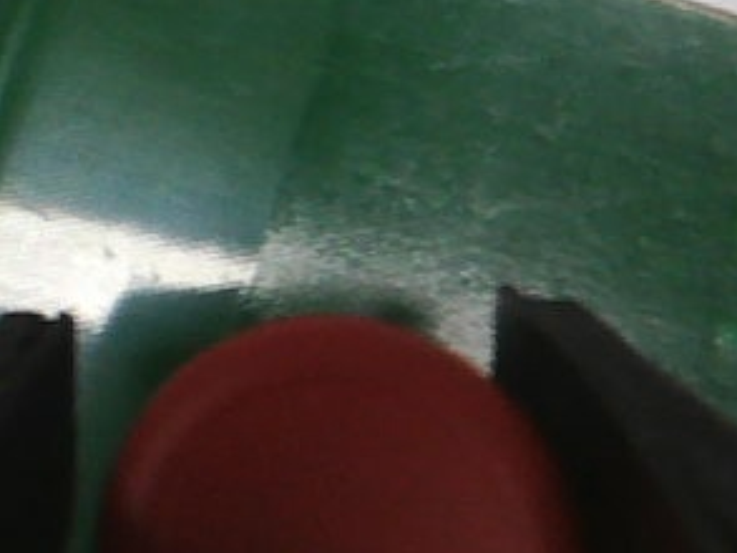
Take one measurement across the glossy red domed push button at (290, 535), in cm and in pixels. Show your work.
Real size ≈ 3.8 cm
Opposite edges: (102, 532), (577, 541)
Size in pixels = √((577 - 102)² + (541 - 532)²) = 475 px
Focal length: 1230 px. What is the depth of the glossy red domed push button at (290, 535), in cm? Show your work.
Distance from the camera = focal length × real size / size in pixels = 1230 × 3.8 / 475 = 9.8 cm
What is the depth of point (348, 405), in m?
0.101
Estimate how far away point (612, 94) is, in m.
0.179
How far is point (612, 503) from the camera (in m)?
0.096
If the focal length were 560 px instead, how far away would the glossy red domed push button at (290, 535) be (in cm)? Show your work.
Distance from the camera = focal length × real size / size in pixels = 560 × 3.8 / 475 = 4.5 cm
